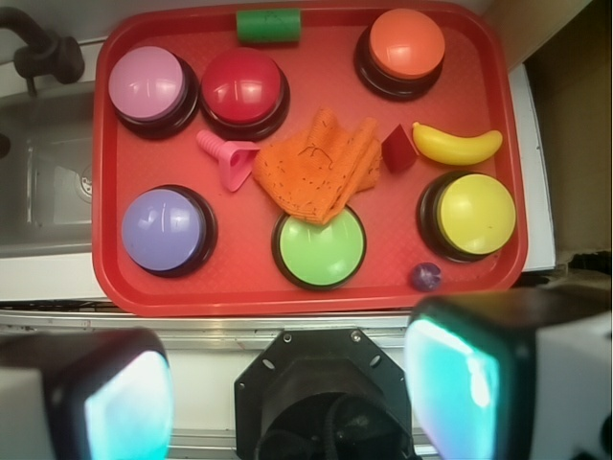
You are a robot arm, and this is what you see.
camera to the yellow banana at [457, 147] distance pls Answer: 28.3cm
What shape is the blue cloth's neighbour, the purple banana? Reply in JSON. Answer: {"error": "no purple banana is visible", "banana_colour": "yellow"}
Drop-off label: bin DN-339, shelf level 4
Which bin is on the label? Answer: The label gives bin DN-339.
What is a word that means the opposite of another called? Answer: An antonym
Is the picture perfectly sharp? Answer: No, slightly soft
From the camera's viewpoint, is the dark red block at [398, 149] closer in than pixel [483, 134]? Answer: yes
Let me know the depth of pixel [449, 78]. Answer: 31.5cm
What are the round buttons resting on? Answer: A red tray
